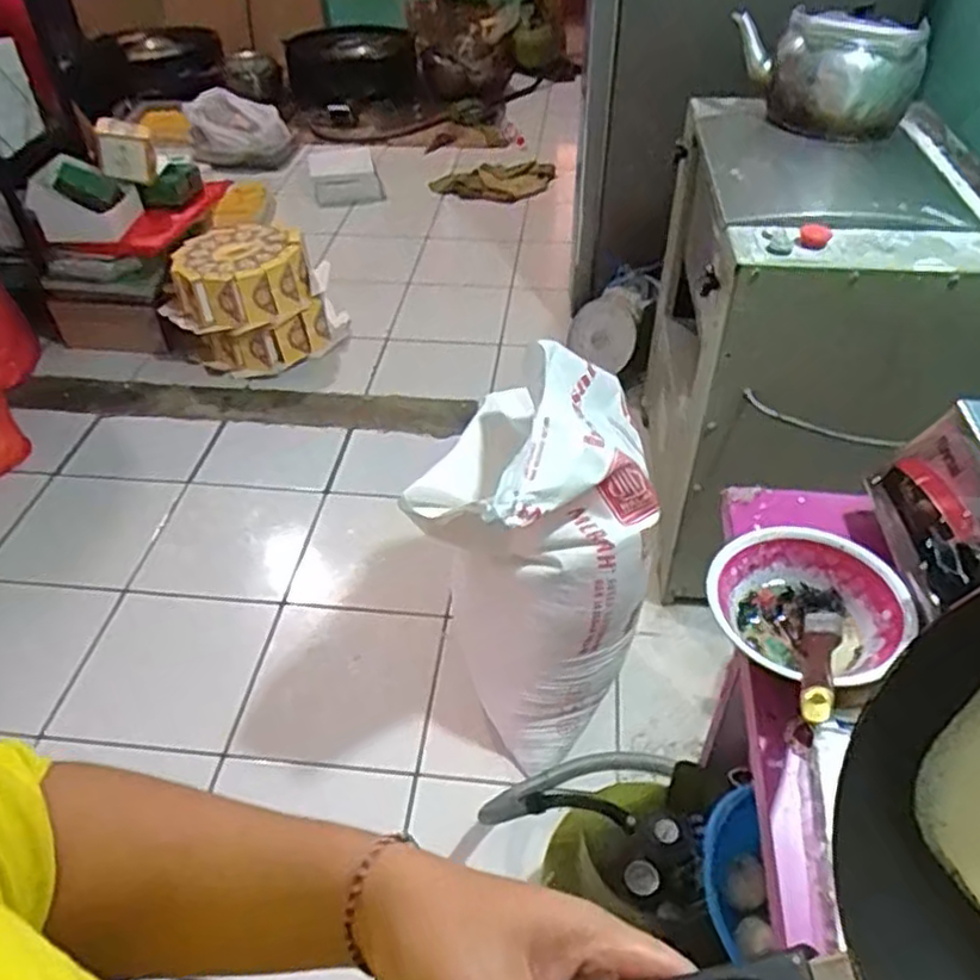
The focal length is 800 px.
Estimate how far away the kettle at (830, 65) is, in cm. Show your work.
Edges: (731, 19), (929, 36)
Physical size ≈ 30.1 cm
Size in pixels = sqrt((929 - 731)^2 + (36 - 19)^2) = 199 px
Distance from the camera = focal length * physical size / size in pixels = 800 * 30.1 / 199 = 121.0 cm
